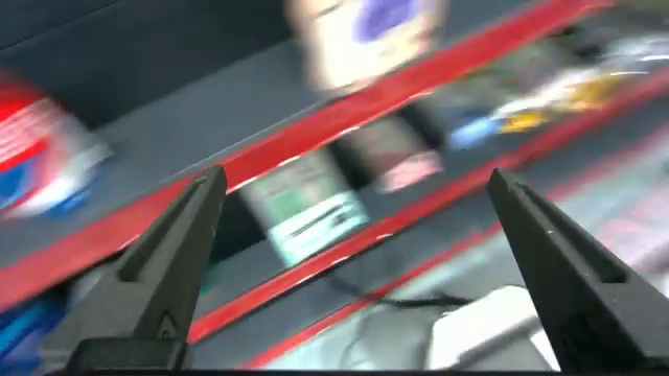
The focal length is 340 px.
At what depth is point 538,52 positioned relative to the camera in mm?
803

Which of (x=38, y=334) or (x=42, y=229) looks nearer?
(x=42, y=229)

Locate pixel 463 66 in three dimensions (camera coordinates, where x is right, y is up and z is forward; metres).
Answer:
(0.157, 0.157, 0.427)

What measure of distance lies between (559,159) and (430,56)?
0.949 metres

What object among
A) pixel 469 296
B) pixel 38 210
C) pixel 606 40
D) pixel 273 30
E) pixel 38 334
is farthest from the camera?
pixel 469 296

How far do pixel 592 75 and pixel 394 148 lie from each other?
47.4cm

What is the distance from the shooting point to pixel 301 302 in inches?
39.70

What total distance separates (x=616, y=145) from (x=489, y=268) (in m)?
0.574

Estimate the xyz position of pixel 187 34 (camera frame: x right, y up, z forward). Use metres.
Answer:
(-0.216, 0.227, 0.492)

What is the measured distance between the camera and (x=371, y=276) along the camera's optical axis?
102.6 cm

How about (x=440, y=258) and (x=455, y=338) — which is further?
(x=440, y=258)

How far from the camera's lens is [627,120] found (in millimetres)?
1157

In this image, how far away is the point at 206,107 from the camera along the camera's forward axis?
41.9 cm

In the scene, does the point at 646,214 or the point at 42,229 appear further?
the point at 646,214

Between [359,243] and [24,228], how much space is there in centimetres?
52.6

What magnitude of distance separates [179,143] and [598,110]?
914 millimetres

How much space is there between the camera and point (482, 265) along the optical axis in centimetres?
124.2

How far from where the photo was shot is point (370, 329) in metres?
1.091

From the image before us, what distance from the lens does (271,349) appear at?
957mm

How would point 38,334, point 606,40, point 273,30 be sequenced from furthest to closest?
point 606,40, point 38,334, point 273,30

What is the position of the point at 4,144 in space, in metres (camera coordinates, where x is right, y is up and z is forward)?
(-0.294, 0.042, 0.300)

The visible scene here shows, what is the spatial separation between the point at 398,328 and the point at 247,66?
3.051 feet

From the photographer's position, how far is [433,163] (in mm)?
776
